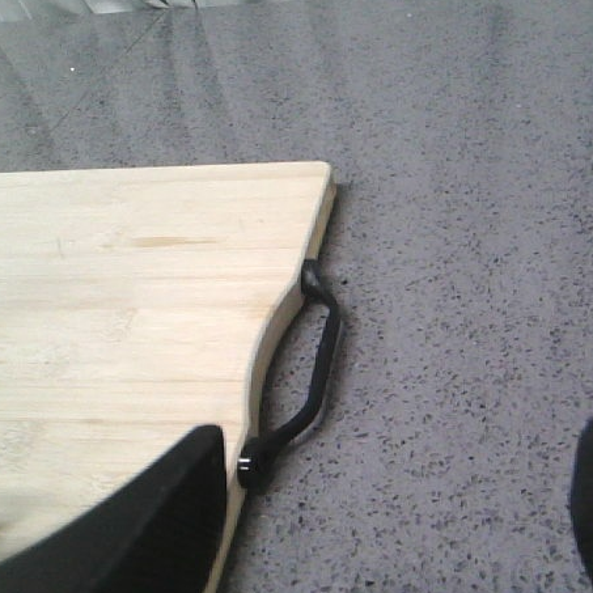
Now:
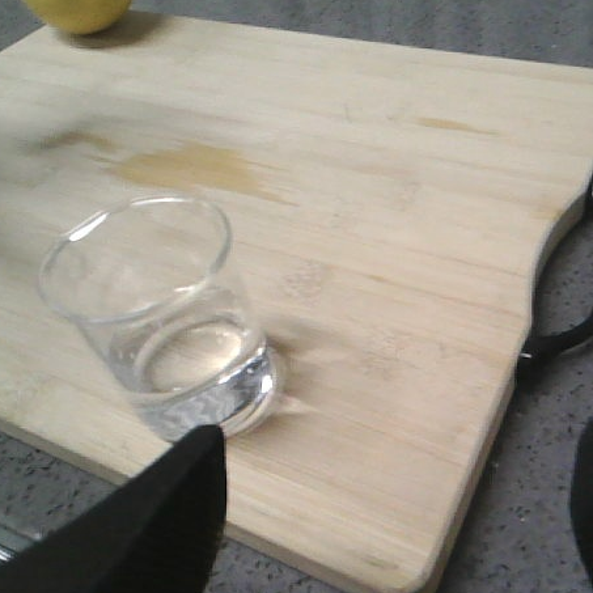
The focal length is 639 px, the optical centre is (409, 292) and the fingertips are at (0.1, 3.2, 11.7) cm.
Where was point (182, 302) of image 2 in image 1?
out of view
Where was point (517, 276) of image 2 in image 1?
[234, 382]
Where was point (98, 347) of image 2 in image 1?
out of view
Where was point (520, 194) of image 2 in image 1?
[236, 297]
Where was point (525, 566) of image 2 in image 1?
out of view
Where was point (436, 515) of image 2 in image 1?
out of view
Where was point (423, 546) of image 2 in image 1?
out of view
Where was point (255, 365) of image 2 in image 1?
out of view
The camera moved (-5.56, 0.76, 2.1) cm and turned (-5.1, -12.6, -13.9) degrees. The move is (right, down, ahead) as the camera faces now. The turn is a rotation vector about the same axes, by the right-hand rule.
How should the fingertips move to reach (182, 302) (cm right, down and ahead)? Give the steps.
Match in image 1: out of view, so can't triangulate
Depth: about 17.7 cm
Right of the camera = (x - centre x) * depth / focal length = (182 - 409) * 17.7 / 639 = -6.3 cm
Down from the camera = (y - centre y) * depth / focal length = (302 - 292) * 17.7 / 639 = 0.3 cm
From the fingertips = (right, down, depth) - fingertips = (-6.3, 0.3, 17.7) - (0.1, 3.2, 11.7) = (-6.4, -2.9, 6.0) cm
If I closed now, would that point be between the fingertips? no
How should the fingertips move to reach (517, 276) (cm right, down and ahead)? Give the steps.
Match in image 1: (234, 382)
Lens distortion: small
With the camera's turn undone = (234, 382) rotated by (5.1, 12.6, 13.9) degrees = (369, 297)
Disparity in x = 369 - 517 = -148 px
Pixels from centre = 369 - 409 = -40 px
Depth = (focal length * move right - pixels from centre * move ahead) / disparity = (639 * (-5.56) - (-40) * 2.1) / (-148) = (-3552.84 - (-84)) / (-148) = -3468.84 / (-148) = 23.4 cm
Right of the camera = (x - centre x) * depth / focal length = (517 - 409) * 23.4 / 639 = 4.0 cm
Down from the camera = (y - centre y) * depth / focal length = (276 - 292) * 23.4 / 639 = -0.6 cm
From the fingertips = (right, down, depth) - fingertips = (4.0, -0.6, 23.4) - (0.1, 3.2, 11.7) = (3.9, -3.8, 11.7) cm
If I closed now, would that point be between the fingertips? no
